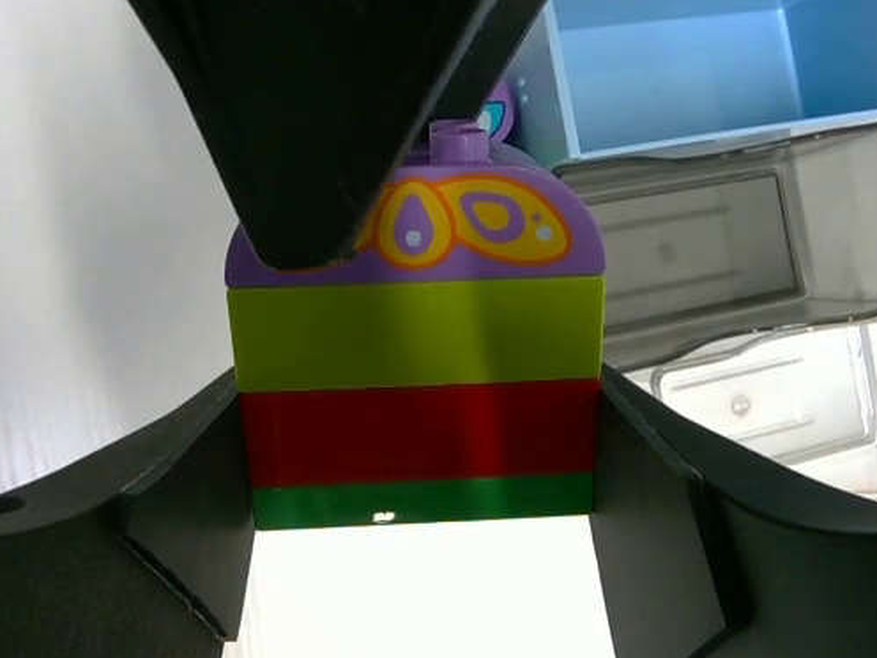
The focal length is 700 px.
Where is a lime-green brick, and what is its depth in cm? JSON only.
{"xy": [506, 329], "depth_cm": 11.8}
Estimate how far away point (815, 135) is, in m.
0.290
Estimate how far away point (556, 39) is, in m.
0.247
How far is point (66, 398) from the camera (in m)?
0.274
